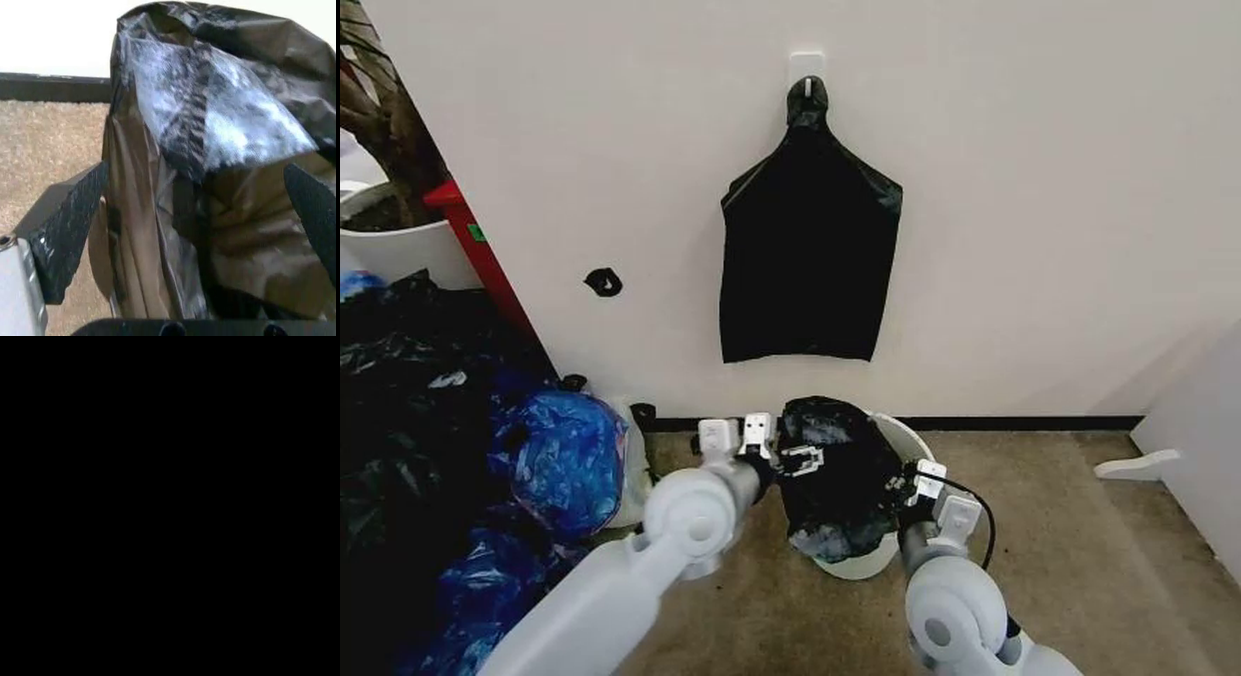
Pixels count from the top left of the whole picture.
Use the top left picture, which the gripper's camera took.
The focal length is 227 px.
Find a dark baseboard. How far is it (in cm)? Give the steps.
Location: (31, 85)
Edges: (31, 100), (32, 75)
Span in pixels = √((32 − 31)² + (100 − 75)²) = 25 px
Physical span ≈ 4.2 cm
Depth = focal length × physical span / span in pixels = 227 × 4.2 / 25 = 38.1 cm
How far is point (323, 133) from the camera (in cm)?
16.0
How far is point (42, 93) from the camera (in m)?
0.410
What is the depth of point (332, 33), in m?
0.462
